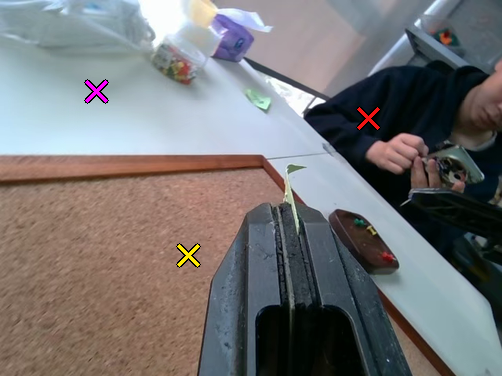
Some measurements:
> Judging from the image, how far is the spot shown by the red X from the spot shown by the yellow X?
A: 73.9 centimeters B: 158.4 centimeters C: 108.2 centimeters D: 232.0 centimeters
A
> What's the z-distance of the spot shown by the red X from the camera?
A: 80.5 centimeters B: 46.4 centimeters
A
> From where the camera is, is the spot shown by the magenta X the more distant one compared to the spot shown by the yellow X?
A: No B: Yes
B
